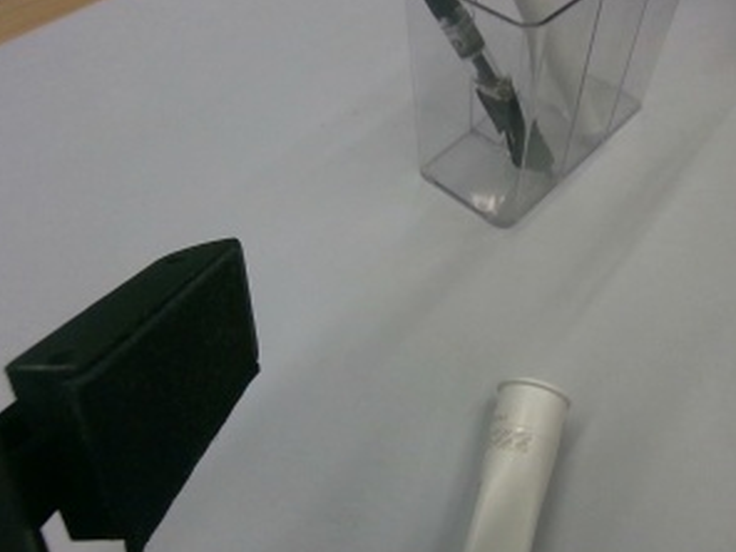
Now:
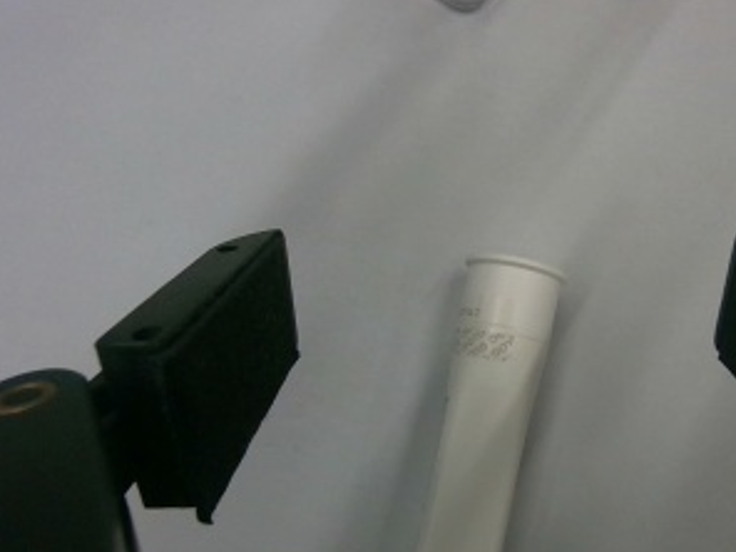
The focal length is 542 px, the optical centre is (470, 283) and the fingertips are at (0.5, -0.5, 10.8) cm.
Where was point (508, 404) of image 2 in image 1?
[528, 484]
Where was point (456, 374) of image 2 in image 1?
[488, 463]
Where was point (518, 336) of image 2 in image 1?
[536, 436]
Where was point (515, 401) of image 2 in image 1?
[534, 483]
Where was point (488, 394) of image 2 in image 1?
[513, 476]
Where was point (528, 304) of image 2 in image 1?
[545, 414]
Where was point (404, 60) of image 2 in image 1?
[458, 256]
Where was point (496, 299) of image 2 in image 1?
[521, 407]
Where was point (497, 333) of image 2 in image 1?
[521, 432]
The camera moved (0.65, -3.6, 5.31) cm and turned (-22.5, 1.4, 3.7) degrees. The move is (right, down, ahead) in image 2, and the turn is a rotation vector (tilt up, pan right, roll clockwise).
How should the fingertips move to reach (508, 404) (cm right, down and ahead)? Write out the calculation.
Match in image 1: (528, 484)
Lens distortion: small
With the camera's turn undone = (528, 484) rotated by (22.5, -1.4, -3.7) degrees = (517, 259)
Parallax in y = 259 - 404 = -145 px
Pixels from centre = 259 - 283 = -24 px
Depth = (focal length · move down - pixels from centre · move ahead) / parallax = (542 · (-3.6) - (-24) · 5.31) / (-145) = (-1951.2 - (-127.44)) / (-145) = -1823.76 / (-145) = 12.6 cm
Right of the camera = (x - centre x) · depth / focal length = (508 - 470) · 12.6 / 542 = 0.9 cm
Down from the camera = (y - centre y) · depth / focal length = (404 - 283) · 12.6 / 542 = 2.8 cm
From the fingertips = (right, down, depth) - fingertips = (0.9, 2.8, 12.6) - (0.5, -0.5, 10.8) = (0.4, 3.3, 1.8) cm
Between the fingers? no
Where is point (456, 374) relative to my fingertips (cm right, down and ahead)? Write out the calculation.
Match in image 1: (488, 463)
Lens distortion: small
With the camera's turn undone = (488, 463) rotated by (22.5, -1.4, -3.7) degrees = (478, 243)
Parallax in y = 243 - 374 = -131 px
Pixels from centre = 243 - 283 = -40 px
Depth = (focal length · move down - pixels from centre · move ahead) / parallax = (542 · (-3.6) - (-40) · 5.31) / (-131) = (-1951.2 - (-212.4)) / (-131) = -1738.8 / (-131) = 13.3 cm
Right of the camera = (x - centre x) · depth / focal length = (456 - 470) · 13.3 / 542 = -0.3 cm
Down from the camera = (y - centre y) · depth / focal length = (374 - 283) · 13.3 / 542 = 2.2 cm
From the fingertips = (right, down, depth) - fingertips = (-0.3, 2.2, 13.3) - (0.5, -0.5, 10.8) = (-0.8, 2.7, 2.5) cm
Between the fingers? no
